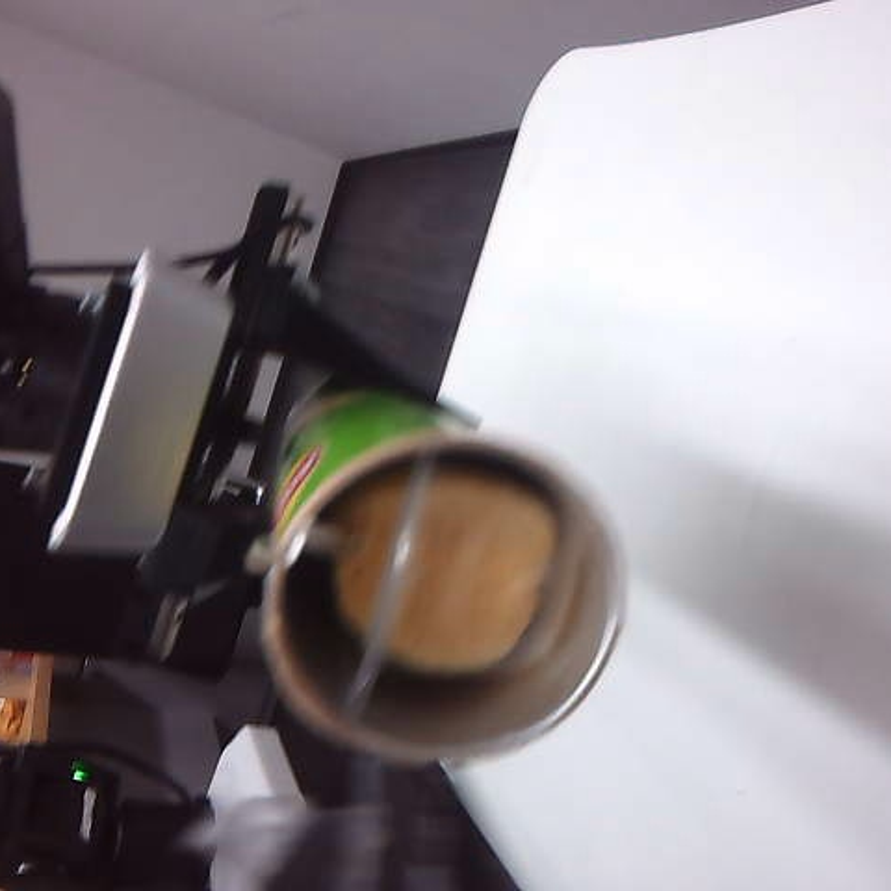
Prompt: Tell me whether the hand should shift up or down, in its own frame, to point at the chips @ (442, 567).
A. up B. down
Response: B

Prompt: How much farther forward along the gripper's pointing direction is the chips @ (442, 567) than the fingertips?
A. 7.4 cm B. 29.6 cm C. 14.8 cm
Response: A

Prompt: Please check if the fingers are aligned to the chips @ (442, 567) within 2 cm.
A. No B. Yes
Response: A

